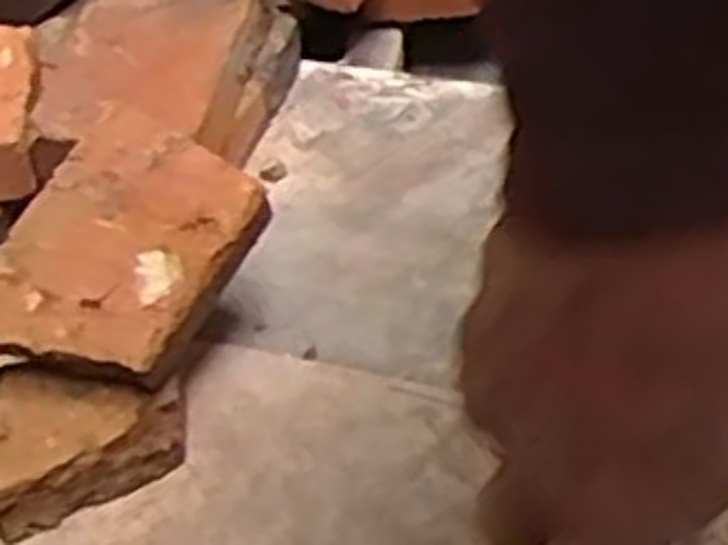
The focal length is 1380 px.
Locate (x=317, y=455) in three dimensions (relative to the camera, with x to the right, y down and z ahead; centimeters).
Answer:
(-2.4, 9.5, 71.4)

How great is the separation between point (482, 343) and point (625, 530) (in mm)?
58

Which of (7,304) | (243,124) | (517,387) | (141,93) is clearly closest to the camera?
(517,387)

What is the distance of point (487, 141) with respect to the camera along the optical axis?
0.875 metres

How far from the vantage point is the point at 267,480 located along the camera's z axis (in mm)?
704

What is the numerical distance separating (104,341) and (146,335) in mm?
20

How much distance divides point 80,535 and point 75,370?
0.273 feet

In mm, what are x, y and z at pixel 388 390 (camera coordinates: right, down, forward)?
(13, 63, 743)

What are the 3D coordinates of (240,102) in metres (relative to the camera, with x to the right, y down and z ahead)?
(-0.074, -0.102, 0.821)

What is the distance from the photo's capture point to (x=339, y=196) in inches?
32.98

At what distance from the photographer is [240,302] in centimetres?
78.0

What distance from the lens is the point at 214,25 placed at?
785 millimetres

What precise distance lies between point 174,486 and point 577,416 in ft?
1.293

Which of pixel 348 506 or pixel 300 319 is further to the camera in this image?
pixel 300 319

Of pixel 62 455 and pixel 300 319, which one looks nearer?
pixel 62 455

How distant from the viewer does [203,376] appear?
0.734 m

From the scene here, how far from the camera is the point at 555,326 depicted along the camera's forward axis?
338 mm

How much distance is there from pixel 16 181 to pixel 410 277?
0.228 metres

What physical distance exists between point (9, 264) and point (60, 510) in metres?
0.128

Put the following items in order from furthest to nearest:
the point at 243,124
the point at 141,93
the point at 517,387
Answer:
the point at 243,124, the point at 141,93, the point at 517,387

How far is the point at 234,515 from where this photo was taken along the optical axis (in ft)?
2.275

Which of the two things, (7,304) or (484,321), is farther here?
(7,304)

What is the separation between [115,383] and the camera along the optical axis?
680 mm
